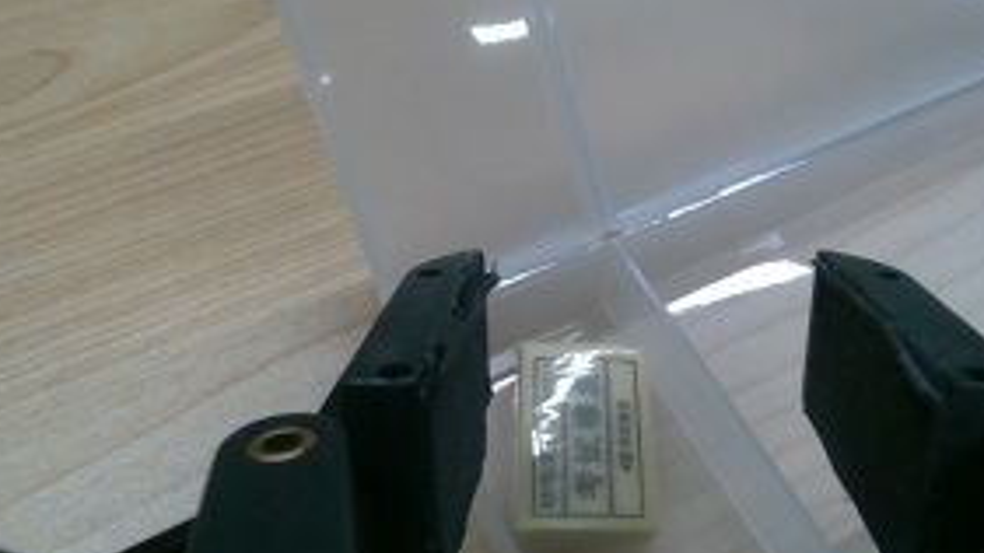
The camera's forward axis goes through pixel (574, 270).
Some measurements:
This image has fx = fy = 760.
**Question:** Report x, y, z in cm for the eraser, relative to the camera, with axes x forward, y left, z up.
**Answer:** (12.6, -0.1, -2.8)

